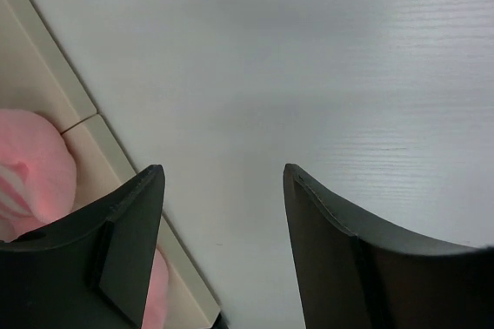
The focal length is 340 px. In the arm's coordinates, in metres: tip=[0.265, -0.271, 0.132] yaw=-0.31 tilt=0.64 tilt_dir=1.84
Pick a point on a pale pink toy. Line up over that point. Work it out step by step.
Pale pink toy: pixel (10, 157)
Spot straight below the gripper: (282, 106)
Gap right in the picture: about -0.180 m
Gap up in the picture: about -0.032 m
Picture right, in the arm's axes = (cos(yaw), sin(yaw)) = (cos(-0.31), sin(-0.31)) = (0.952, -0.305)
Picture up, in the arm's axes = (-sin(yaw), cos(yaw)) = (0.305, 0.952)
Move = gap right * picture right + gap up * picture up = -0.180 * (0.952, -0.305) + (-0.032) * (0.305, 0.952) = (-0.181, 0.024) m
New position = tip + move = (0.265, -0.271) + (-0.181, 0.024) = (0.084, -0.247) m
Length of the move = sqrt((-0.181)^2 + 0.024^2) = 0.183 m
Lined up to begin with (within 0.02 m)? 0.183 >= 0.02, so no
